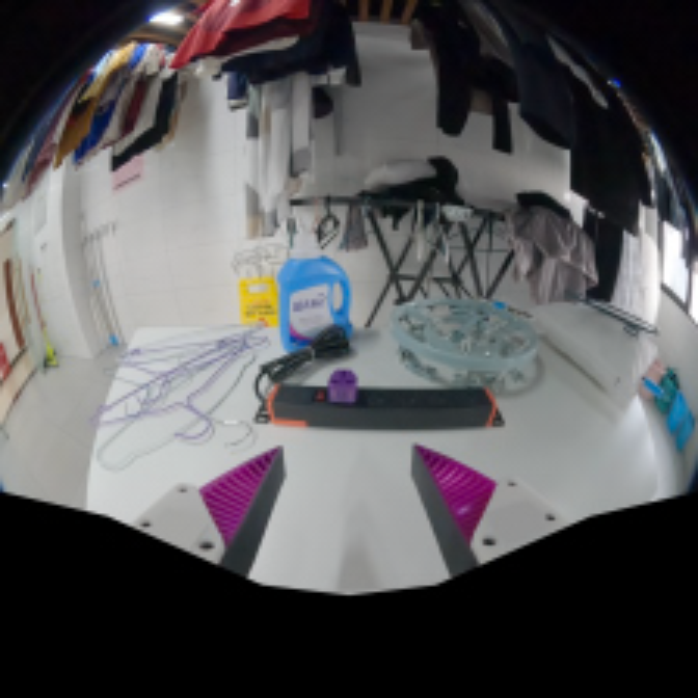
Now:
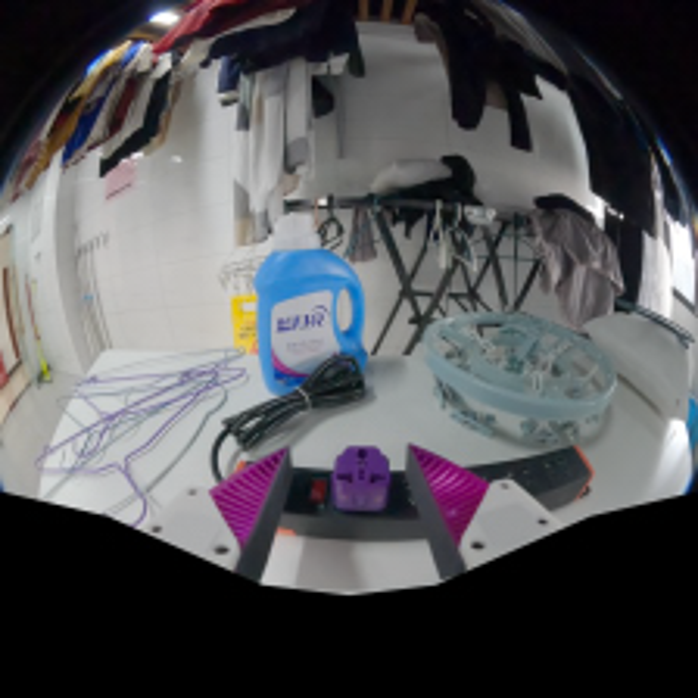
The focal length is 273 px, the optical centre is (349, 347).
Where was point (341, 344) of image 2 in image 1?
[334, 319]
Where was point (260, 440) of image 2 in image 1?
[283, 378]
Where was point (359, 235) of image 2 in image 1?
[353, 229]
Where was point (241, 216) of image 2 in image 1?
[252, 214]
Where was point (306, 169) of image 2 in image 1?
[308, 175]
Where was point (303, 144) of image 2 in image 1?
[306, 155]
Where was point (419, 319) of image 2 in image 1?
[402, 300]
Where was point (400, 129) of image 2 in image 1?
[393, 128]
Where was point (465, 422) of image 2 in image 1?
[415, 371]
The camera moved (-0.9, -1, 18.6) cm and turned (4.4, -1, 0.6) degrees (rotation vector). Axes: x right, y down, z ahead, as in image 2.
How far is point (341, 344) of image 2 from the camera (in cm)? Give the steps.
Match in image 1: (334, 319)
Lens distortion: small
With the camera's turn undone = (334, 319) rotated by (-4.4, 1, -0.6) degrees = (339, 340)
Parallax in y = 340 - 344 = -4 px, too small to triangulate
Depth: about 36.7 cm
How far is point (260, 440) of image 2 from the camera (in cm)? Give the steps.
Match in image 1: (283, 378)
Lens distortion: too large to triangulate
Depth: about 26.7 cm
